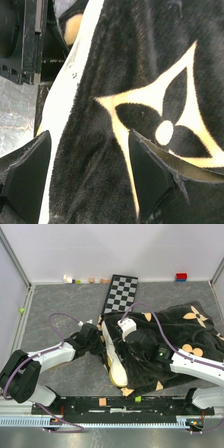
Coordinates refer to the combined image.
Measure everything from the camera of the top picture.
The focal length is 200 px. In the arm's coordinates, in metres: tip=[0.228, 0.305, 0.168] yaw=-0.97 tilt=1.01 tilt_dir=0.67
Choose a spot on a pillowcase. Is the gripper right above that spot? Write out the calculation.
Pillowcase: pixel (184, 60)
Spot straight below the gripper: (97, 135)
Error right in the image ≈ 0.097 m
Error up in the image ≈ 0.083 m
Image right, in the arm's axes = (cos(yaw), sin(yaw)) = (cos(-0.97), sin(-0.97)) = (0.565, -0.825)
Image up, in the arm's axes = (-sin(yaw), cos(yaw)) = (0.825, 0.565)
Move = error right · image right + error up · image up = 0.097 · (0.565, -0.825) + 0.083 · (0.825, 0.565) = (0.123, -0.033) m
Goal = tip + move = (0.228, 0.305) + (0.123, -0.033) = (0.351, 0.272) m
Distance to move = √(0.123² + (-0.033)²) = 0.127 m
Lined up (within 0.02 m)? 0.127 ≥ 0.02, so no
